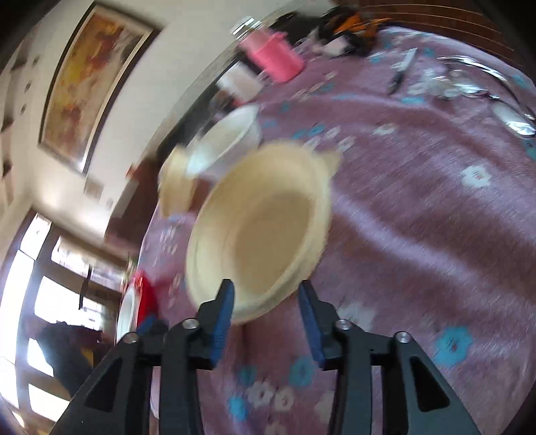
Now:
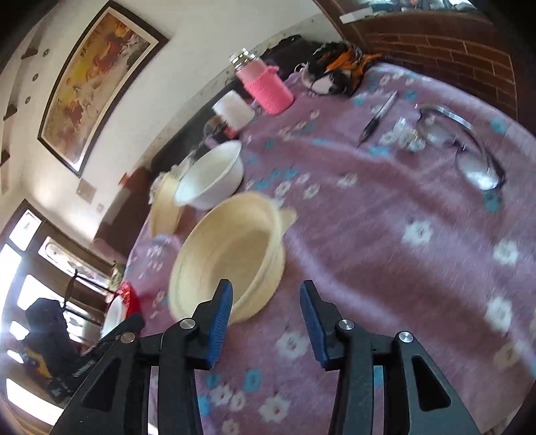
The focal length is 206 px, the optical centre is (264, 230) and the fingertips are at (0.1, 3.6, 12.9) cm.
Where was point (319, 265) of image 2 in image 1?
[373, 220]
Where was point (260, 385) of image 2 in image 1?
[312, 378]
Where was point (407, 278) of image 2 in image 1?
[478, 224]
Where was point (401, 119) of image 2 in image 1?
[426, 73]
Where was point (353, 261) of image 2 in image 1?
[414, 211]
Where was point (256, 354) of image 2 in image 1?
[303, 338]
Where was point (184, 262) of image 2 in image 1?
[200, 239]
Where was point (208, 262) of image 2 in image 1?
[229, 236]
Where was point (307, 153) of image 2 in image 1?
[330, 108]
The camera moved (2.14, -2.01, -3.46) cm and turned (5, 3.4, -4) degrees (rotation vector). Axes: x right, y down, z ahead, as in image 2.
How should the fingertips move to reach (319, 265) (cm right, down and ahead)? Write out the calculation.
Match in image 1: (373, 220)
Lens distortion: too large to triangulate
Estimated depth ≈ 16.7 cm
Right of the camera ≈ 4.6 cm
Down from the camera ≈ 2.9 cm
From the fingertips = (right, down, depth) - fingertips = (4.6, 2.9, 16.7) - (0.1, 3.6, 12.9) = (4.5, -0.7, 3.8) cm
If I closed now, would that point be between the fingertips? no
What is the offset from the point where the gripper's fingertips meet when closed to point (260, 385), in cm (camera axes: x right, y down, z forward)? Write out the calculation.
Match in image 1: (312, 378)
Lens distortion: too large to triangulate
Estimated depth ≈ 13.2 cm
Right of the camera ≈ -0.3 cm
Down from the camera ≈ 12.6 cm
From the fingertips = (right, down, depth) - fingertips = (-0.3, 12.6, 13.2) - (0.1, 3.6, 12.9) = (-0.4, 9.0, 0.3) cm
If I closed now, would that point be between the fingertips? no
